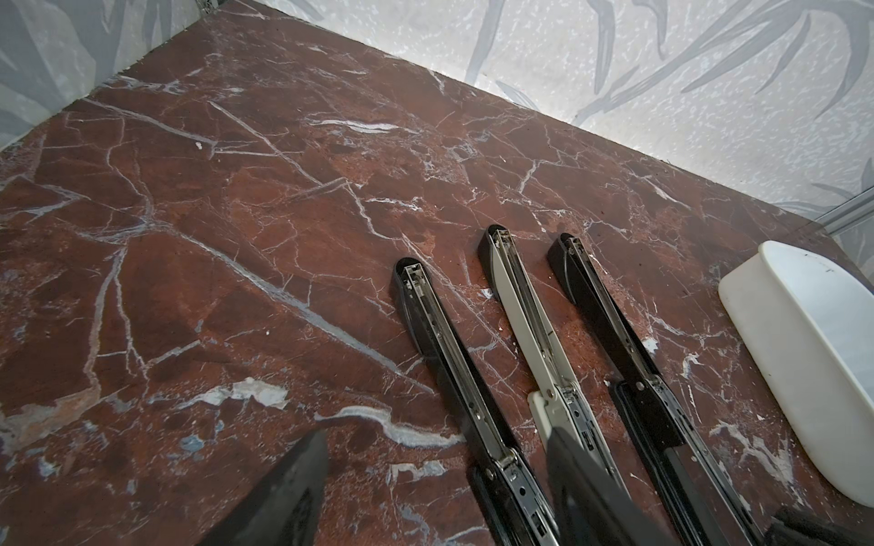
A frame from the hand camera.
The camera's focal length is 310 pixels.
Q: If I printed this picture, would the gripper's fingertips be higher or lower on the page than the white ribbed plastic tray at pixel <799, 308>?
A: In the picture, the gripper's fingertips appear lower than the white ribbed plastic tray at pixel <799, 308>.
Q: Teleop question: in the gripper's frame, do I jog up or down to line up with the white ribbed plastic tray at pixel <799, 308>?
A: For pointing at the white ribbed plastic tray at pixel <799, 308>, the required vertical shift in the gripper's frame is down.
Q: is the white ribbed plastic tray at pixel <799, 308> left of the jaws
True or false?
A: False.
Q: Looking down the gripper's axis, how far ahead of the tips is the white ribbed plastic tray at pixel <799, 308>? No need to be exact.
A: The along-axis distance from the fingertips to the white ribbed plastic tray at pixel <799, 308> works out to 18 centimeters.
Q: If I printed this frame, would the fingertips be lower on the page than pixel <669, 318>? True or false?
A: True.
